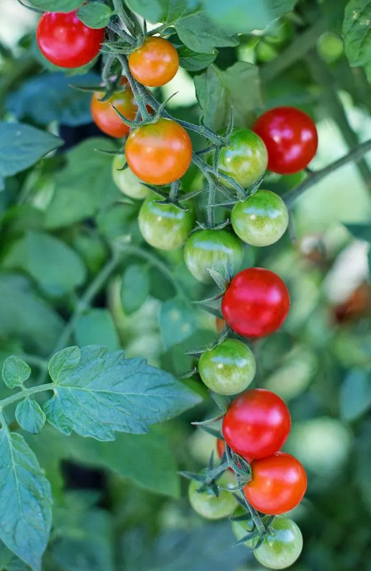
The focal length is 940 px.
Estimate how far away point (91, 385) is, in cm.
35.8
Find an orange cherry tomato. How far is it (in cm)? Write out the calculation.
Position in the image: (159, 152)
Endpoints: (127, 162), (190, 141)
Span in pixels = sqrt((190 - 127)^2 + (162 - 141)^2) = 66 px
True span ≈ 2.3 cm
Distance from the camera = focal length * true span / span in pixels = 940 * 2.3 / 66 = 32.8 cm
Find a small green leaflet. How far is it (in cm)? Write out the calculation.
Position in the image: (113, 392)
Endpoints: (54, 382), (195, 404)
Span in pixels = sqrt((195 - 54)^2 + (404 - 382)^2) = 143 px
True span ≈ 5.5 cm
Distance from the camera = focal length * true span / span in pixels = 940 * 5.5 / 143 = 36.2 cm
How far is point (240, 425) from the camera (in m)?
0.345
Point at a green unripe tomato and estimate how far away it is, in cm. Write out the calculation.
Position in the image: (212, 254)
Endpoints: (184, 259), (242, 248)
Span in pixels = sqrt((242 - 184)^2 + (259 - 248)^2) = 59 px
True span ≈ 2.3 cm
Distance from the camera = focal length * true span / span in pixels = 940 * 2.3 / 59 = 36.6 cm
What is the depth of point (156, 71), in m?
0.327
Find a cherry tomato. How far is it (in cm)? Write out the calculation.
Position in the image: (257, 423)
Endpoints: (237, 452), (277, 395)
Span in pixels = sqrt((277 - 237)^2 + (452 - 395)^2) = 70 px
True span ≈ 2.6 cm
Distance from the camera = focal length * true span / span in pixels = 940 * 2.6 / 70 = 34.9 cm
